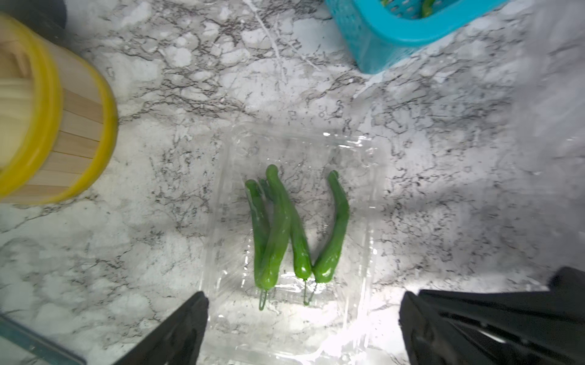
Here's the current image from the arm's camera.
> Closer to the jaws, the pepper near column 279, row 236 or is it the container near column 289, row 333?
pepper
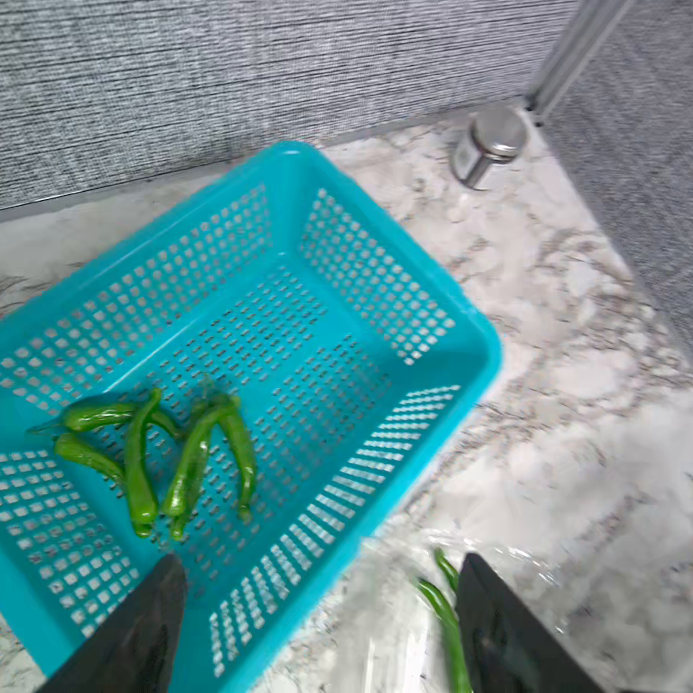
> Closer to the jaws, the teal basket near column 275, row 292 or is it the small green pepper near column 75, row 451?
small green pepper
